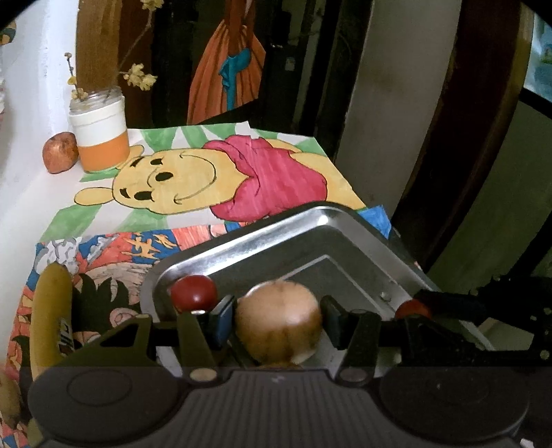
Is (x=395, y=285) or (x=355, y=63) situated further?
(x=355, y=63)

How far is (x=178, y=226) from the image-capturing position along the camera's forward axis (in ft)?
0.775

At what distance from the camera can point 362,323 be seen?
3.60 inches

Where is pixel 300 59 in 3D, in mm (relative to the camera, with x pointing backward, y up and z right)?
(-1564, 1336, 164)

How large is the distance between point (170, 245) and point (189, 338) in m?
0.145

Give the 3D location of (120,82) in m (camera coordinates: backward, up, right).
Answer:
(-0.311, 0.265, -0.268)

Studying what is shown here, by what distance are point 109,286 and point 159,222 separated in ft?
0.283

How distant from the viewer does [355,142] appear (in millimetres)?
1347

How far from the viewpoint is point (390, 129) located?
3.368 feet

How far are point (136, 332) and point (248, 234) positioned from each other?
138mm

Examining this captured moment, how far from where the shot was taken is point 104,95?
0.243 meters

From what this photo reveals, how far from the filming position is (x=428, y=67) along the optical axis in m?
0.702

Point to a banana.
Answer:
[51,309]

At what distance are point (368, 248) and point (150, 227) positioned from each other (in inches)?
8.21

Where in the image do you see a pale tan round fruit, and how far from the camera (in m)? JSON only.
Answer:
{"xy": [278, 322], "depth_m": 0.121}

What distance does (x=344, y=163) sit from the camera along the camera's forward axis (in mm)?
1482

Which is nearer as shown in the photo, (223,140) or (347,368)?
(347,368)

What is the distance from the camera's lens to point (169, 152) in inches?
13.29

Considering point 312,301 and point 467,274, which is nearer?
point 312,301

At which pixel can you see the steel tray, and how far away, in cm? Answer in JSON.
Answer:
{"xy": [241, 246], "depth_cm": 20.9}
